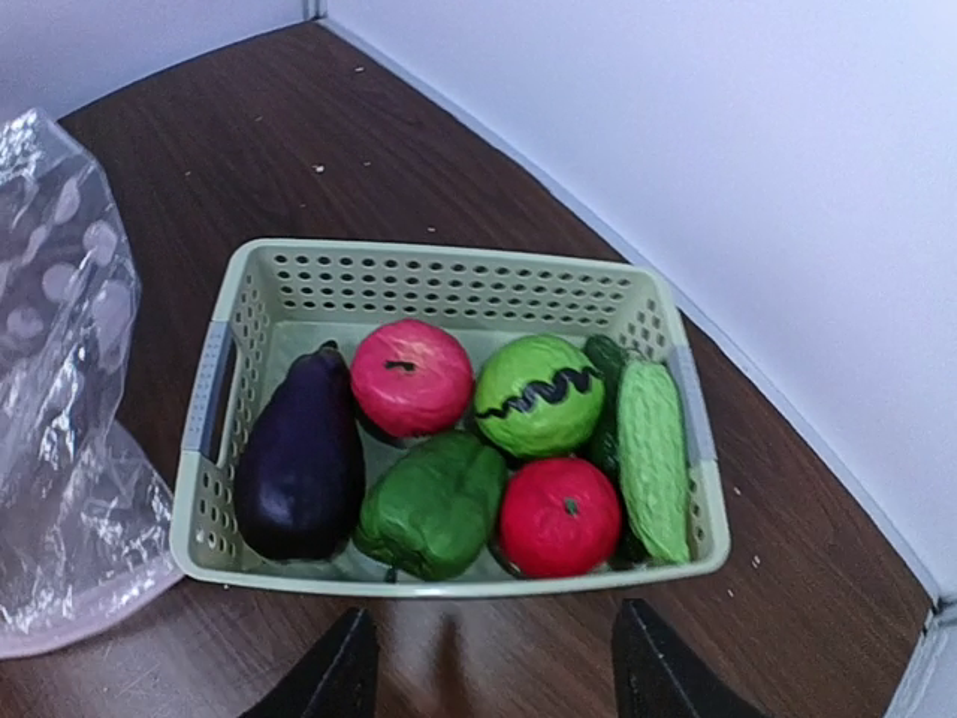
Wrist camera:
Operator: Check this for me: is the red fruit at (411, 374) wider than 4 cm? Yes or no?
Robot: Yes
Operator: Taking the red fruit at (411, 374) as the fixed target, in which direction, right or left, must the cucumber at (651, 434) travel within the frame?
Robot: Left
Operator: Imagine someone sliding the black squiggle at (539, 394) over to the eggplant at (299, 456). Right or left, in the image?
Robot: Left
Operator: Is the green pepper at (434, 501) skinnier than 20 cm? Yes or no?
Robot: Yes
